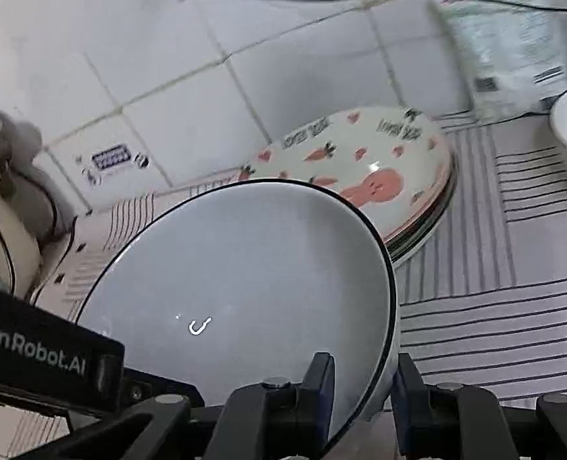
**Question:** How far away does pixel (555, 38) sit from the point where this was shot in centimeters?
**Answer:** I'd estimate 34 cm.

**Question:** Is pixel (40, 46) nearer to the point the photo was taken from than pixel (458, 66)?
**Answer:** No

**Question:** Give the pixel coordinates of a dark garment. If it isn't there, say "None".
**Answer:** None

**Question:** Where in the image do you see a bowl, and how far from the camera (in centimeters)? If it isn't there, say "None".
**Answer:** (247, 300), 18 cm

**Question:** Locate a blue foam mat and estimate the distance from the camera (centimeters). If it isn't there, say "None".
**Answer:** None

